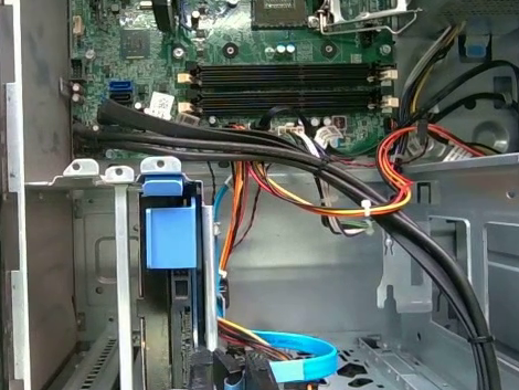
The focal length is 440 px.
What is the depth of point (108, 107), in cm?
26.8
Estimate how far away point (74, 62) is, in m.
0.322
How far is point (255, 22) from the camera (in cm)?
32.9
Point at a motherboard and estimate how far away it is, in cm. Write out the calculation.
Pixel: (194, 30)
Opposite edges: (71, 38), (392, 38)
Apparent size = 392 - 71 = 321 px
Physical size ≈ 24.4 cm
Depth = focal length × physical size / apparent size = 440 × 24.4 / 321 = 33.4 cm
